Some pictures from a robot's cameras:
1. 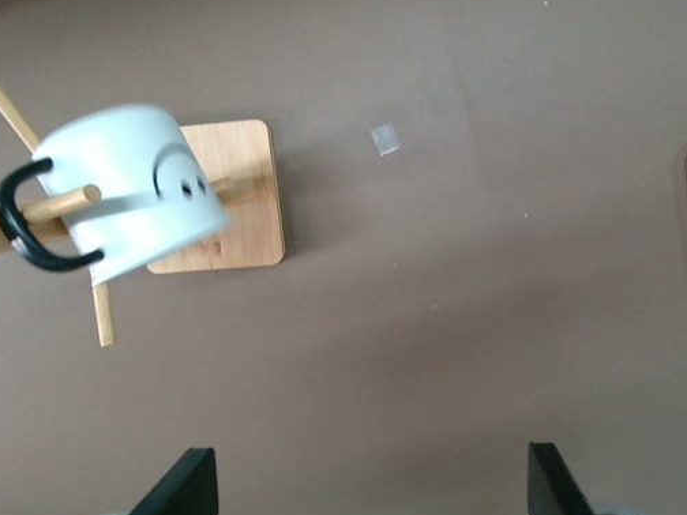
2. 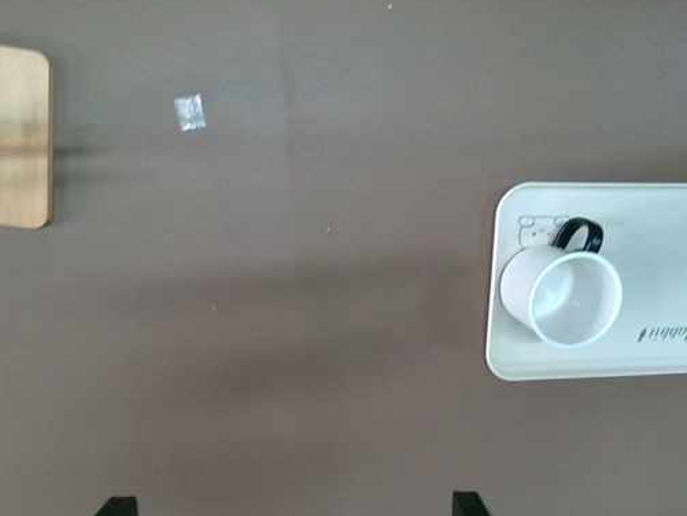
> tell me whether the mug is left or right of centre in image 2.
right
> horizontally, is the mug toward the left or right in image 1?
left
